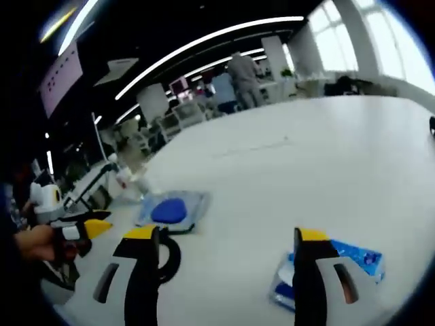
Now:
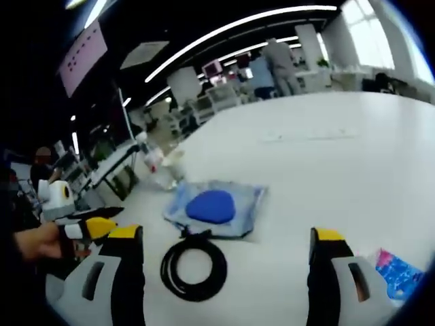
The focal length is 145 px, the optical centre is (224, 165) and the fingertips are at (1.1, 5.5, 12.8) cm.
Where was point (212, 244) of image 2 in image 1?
[171, 238]
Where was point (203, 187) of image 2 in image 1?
[164, 196]
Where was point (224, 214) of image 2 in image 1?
[178, 215]
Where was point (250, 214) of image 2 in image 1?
[195, 213]
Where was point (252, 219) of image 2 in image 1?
[195, 217]
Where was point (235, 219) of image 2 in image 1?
[185, 218]
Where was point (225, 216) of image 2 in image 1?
[178, 217]
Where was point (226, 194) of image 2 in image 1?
[180, 200]
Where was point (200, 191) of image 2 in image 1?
[162, 200]
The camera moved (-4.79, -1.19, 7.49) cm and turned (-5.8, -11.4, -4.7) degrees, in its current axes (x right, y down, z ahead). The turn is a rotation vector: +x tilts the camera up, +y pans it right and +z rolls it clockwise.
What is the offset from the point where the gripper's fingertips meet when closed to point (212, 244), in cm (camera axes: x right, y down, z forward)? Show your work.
In image 1: (171, 238)
Lens distortion: too large to triangulate
Estimated depth ≈ 19.9 cm
Right of the camera ≈ -1.8 cm
Down from the camera ≈ 12.1 cm
From the fingertips = (right, down, depth) − fingertips = (-1.8, 12.1, 19.9) − (1.1, 5.5, 12.8) = (-2.9, 6.6, 7.1) cm
Would closing now pinch that exact spot? no
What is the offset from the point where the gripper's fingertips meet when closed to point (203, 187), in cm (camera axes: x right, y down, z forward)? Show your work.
In image 1: (164, 196)
Lens distortion: too large to triangulate
Estimated depth ≈ 32.8 cm
Right of the camera = (x − centre x) × depth ÷ focal length = (203 − 224) × 32.8 ÷ 145 = -4.8 cm
Down from the camera = (y − centre y) × depth ÷ focal length = (187 − 165) × 32.8 ÷ 145 = 5.0 cm
From the fingertips = (right, down, depth) − fingertips = (-4.8, 5.0, 32.8) − (1.1, 5.5, 12.8) = (-5.9, -0.5, 20.0) cm
Would closing now pinch that exact spot? no
